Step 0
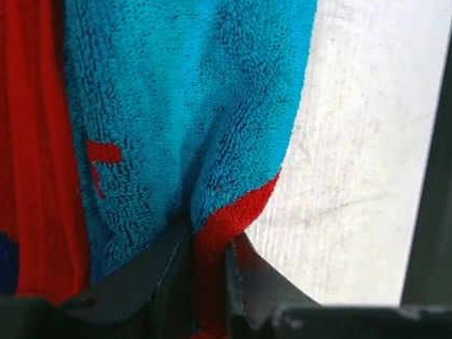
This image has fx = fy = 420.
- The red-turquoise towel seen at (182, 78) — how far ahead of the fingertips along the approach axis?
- 1.2 centimeters.
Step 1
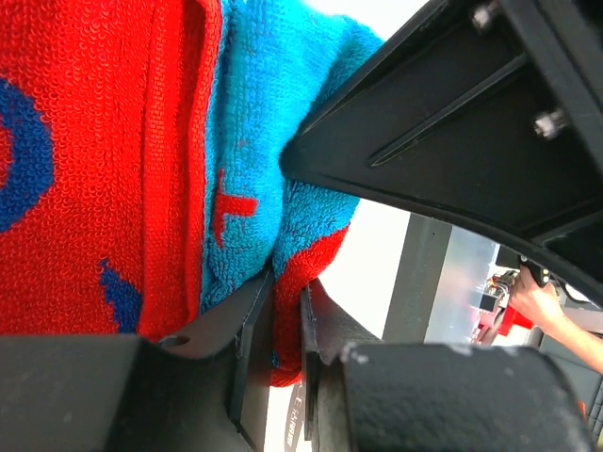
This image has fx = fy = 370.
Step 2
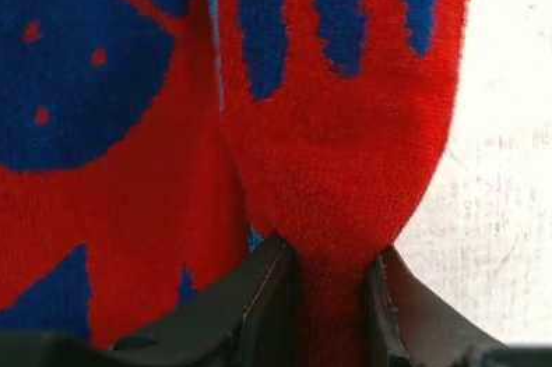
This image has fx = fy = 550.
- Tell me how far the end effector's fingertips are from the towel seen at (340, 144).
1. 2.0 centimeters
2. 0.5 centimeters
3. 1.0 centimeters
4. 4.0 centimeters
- 4.
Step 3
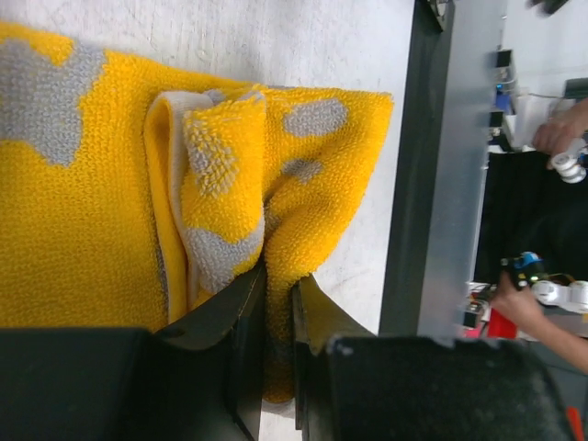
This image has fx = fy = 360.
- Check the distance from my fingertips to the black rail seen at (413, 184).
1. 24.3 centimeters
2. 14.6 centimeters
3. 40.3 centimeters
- 1.
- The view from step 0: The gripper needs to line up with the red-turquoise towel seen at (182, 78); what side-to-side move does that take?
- Left by 0.6 centimeters.
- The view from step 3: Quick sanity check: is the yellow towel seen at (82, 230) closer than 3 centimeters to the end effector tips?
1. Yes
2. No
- 2.
